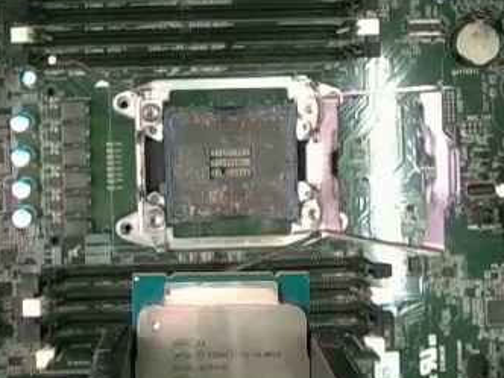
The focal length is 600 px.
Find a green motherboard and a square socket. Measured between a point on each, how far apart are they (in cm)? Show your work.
Green motherboard: at (462, 199), depth ≈ 27.5 cm
Square socket: at (226, 160), depth ≈ 27.0 cm
Difference across the image ≈ 11.0 cm
Depth difference = 27.5 - 27.0 = 0.5 cm
Total distance = √(difference across the image² + depth difference²) = √(11.0² + 0.5²) = 11.0 cm
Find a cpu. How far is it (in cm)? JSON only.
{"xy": [222, 371], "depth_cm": 15.0}
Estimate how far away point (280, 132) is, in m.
0.27
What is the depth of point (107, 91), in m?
0.27
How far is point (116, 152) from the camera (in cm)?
27.1
